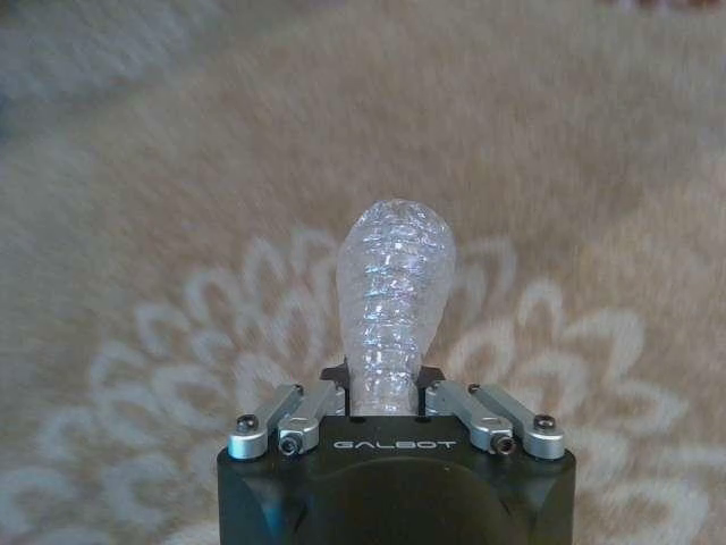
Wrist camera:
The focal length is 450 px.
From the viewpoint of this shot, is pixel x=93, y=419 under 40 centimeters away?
Yes
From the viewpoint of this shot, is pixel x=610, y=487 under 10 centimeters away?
No
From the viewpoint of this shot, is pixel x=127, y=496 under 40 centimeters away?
Yes
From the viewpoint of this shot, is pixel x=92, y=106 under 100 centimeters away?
Yes
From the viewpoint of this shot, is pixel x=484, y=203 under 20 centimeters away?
No
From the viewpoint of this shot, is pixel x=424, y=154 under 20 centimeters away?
No
